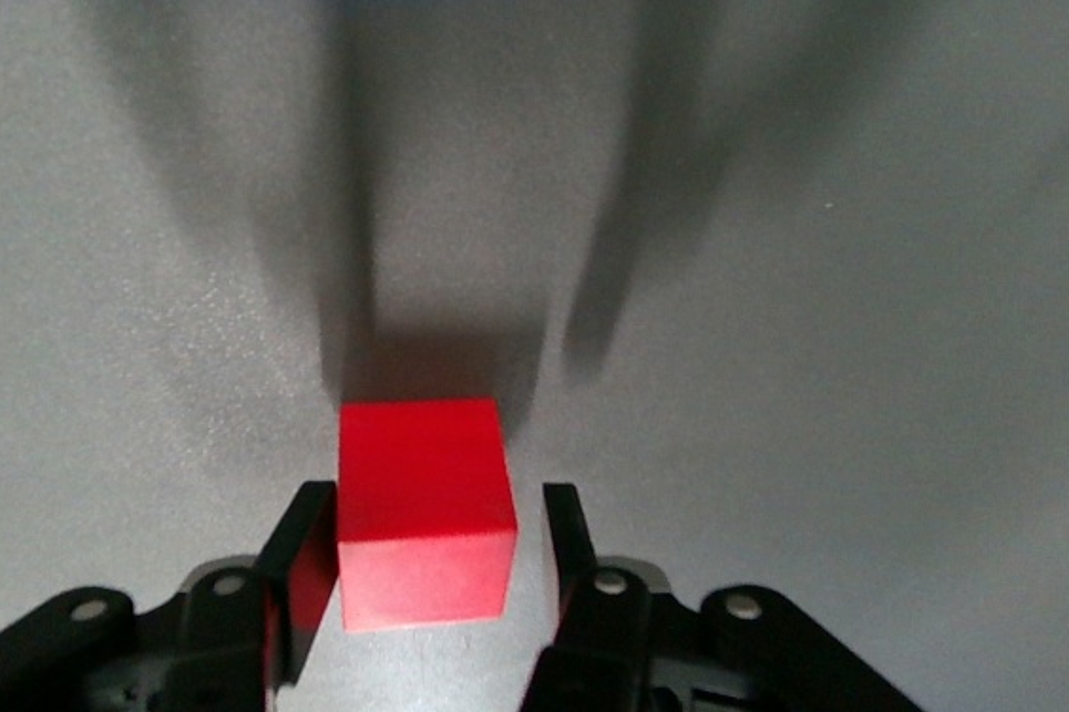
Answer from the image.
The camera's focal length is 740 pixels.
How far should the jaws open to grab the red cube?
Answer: 0.034 meters
